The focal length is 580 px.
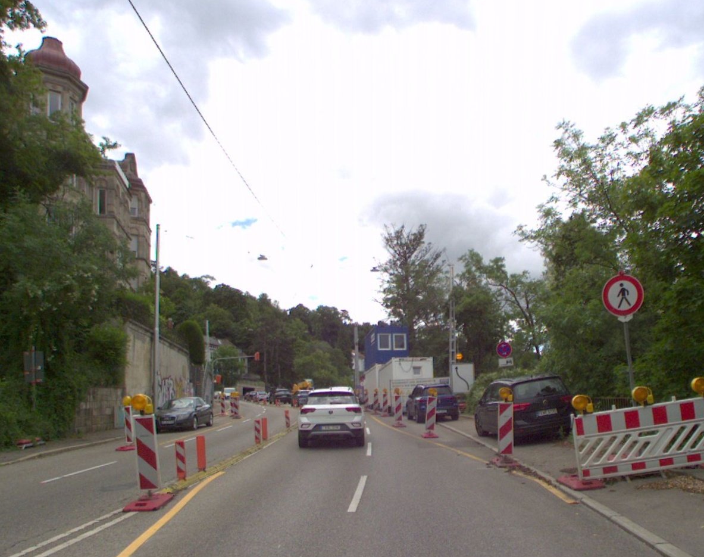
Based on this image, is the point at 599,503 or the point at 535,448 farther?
the point at 535,448

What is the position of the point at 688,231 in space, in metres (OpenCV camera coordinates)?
(5.88, -0.78, 10.05)

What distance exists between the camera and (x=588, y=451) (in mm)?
10891

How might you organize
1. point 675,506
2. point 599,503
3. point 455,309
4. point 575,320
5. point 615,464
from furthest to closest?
1. point 455,309
2. point 575,320
3. point 615,464
4. point 599,503
5. point 675,506

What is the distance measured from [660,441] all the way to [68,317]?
19.8 metres

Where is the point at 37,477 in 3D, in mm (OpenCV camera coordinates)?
(-6174, 3889, 11228)

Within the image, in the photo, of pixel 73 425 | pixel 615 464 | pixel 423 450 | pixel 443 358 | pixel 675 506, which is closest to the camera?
pixel 675 506

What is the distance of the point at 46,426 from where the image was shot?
62.4 ft

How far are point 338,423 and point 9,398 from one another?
1117 cm

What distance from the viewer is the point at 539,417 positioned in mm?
13252

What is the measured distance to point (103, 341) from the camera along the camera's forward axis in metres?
24.3

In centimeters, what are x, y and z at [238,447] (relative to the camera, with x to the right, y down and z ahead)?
(-305, 454, 1534)

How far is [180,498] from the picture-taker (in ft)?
26.4

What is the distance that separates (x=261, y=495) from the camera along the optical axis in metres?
8.13

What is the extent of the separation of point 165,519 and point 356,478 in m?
3.66

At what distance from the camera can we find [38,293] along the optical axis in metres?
18.7

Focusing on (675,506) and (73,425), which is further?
(73,425)

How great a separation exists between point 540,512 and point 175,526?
4351mm

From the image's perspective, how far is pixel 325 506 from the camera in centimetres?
722

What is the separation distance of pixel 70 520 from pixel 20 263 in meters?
15.1

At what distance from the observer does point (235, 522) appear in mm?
6520

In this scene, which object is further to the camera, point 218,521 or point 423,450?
point 423,450

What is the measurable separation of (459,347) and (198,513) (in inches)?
1267
